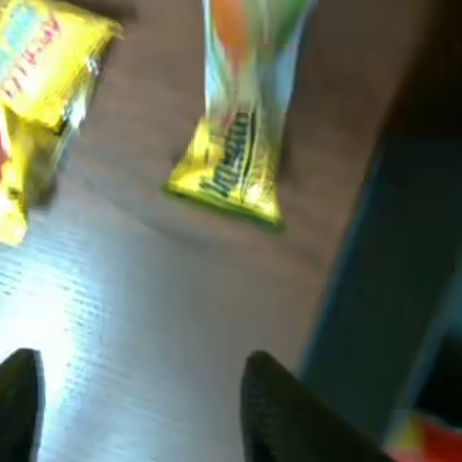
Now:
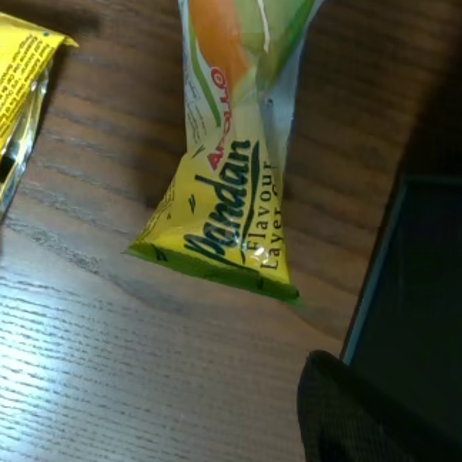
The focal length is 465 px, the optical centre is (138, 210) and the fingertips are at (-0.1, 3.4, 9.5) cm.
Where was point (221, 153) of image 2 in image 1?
[229, 115]
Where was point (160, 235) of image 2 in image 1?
[181, 177]
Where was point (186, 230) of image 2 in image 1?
[201, 172]
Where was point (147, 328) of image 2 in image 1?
[170, 258]
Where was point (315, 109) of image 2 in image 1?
[313, 82]
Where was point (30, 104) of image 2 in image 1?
[86, 78]
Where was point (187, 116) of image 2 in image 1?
[206, 88]
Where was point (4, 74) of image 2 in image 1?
[67, 53]
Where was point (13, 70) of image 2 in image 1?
[73, 49]
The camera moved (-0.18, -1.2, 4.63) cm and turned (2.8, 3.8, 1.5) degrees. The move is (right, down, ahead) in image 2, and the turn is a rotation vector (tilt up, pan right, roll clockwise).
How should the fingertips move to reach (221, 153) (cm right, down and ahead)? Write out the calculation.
In image 1: (229, 115)
Lens distortion: small
Without the rotation = (229, 115) rotated by (-2.8, -3.8, -1.5) degrees = (195, 137)
Shift in x = 195 - 221 = -26 px
Pixels from centre = 195 - 138 = 57 px
Depth = (focal length * move right - pixels from centre * move ahead) / shift = (465 * (-0.18) - 57 * 4.63) / (-26) = (-83.7 - 263.91) / (-26) = -347.61 / (-26) = 13.4 cm
Right of the camera = (x - centre x) * depth / focal length = (221 - 138) * 13.4 / 465 = 2.4 cm
Down from the camera = (y - centre y) * depth / focal length = (153 - 210) * 13.4 / 465 = -1.6 cm
Offset = (right, down, depth) - fingertips = (2.4, -1.6, 13.4) - (-0.1, 3.4, 9.5) = (2.5, -5.0, 3.9) cm
Between the fingers? no
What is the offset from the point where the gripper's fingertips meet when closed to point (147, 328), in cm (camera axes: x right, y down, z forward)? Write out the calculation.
In image 1: (170, 258)
Lens distortion: small
Without the rotation = (170, 258) rotated by (-2.8, -3.8, -1.5) degrees = (141, 281)
Shift in y = 281 - 328 = -47 px
Pixels from centre = 281 - 210 = 71 px
Depth = (focal length * move down - pixels from centre * move ahead) / shift = (465 * (-1.2) - 71 * 4.63) / (-47) = (-558 - 328.73) / (-47) = -886.73 / (-47) = 18.9 cm
Right of the camera = (x - centre x) * depth / focal length = (147 - 138) * 18.9 / 465 = 0.4 cm
Down from the camera = (y - centre y) * depth / focal length = (328 - 210) * 18.9 / 465 = 4.8 cm
Offset = (right, down, depth) - fingertips = (0.4, 4.8, 18.9) - (-0.1, 3.4, 9.5) = (0.5, 1.4, 9.4) cm
Between the fingers? no
